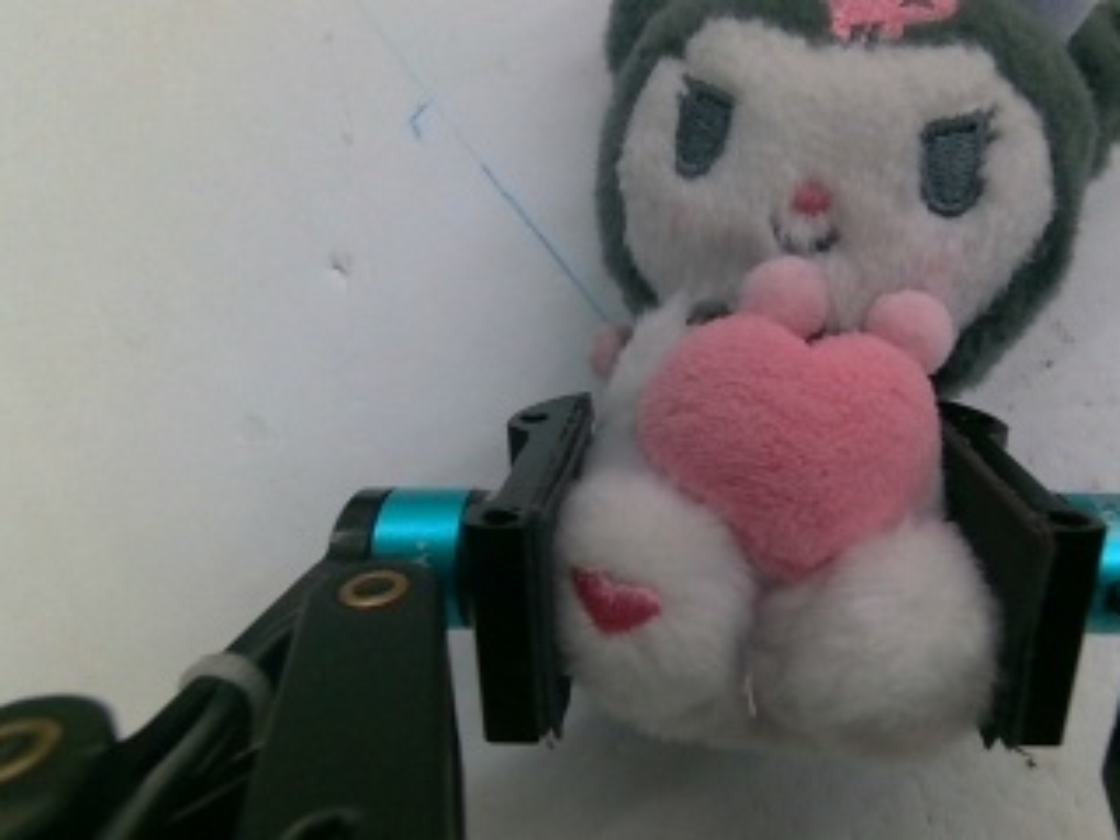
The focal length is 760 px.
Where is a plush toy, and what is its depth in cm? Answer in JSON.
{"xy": [859, 145], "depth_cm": 8.6}
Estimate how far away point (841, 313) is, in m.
0.078
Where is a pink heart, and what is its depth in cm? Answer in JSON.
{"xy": [785, 425], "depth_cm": 6.5}
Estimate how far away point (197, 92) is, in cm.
15.3
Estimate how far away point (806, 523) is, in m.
0.066
